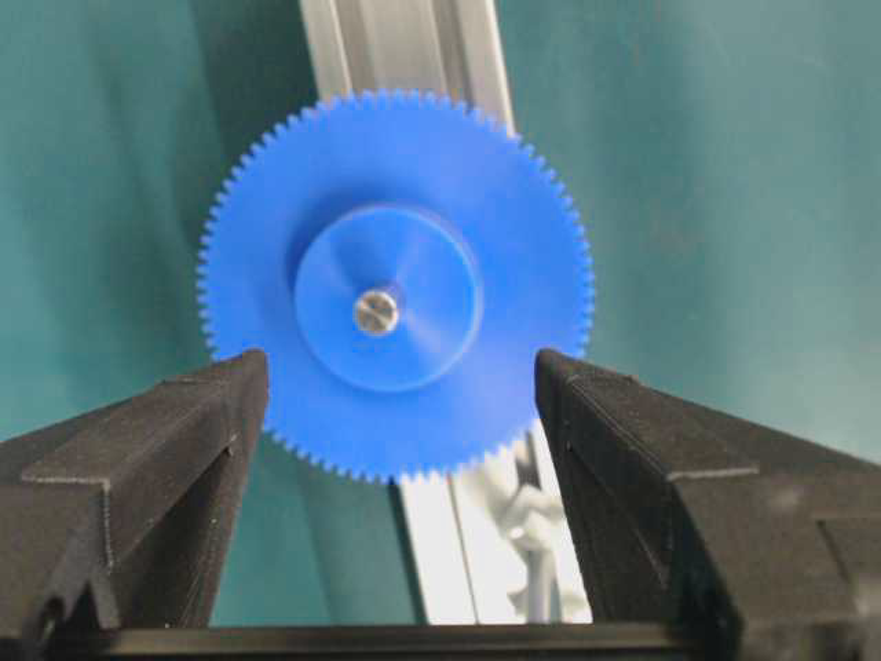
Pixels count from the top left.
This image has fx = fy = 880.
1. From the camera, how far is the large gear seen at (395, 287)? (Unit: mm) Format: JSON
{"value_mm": 259}
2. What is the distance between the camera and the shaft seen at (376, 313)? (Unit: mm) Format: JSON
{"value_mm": 247}
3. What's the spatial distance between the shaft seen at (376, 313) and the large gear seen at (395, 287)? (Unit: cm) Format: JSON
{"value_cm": 1.5}
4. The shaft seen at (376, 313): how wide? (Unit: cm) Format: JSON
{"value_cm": 1.2}
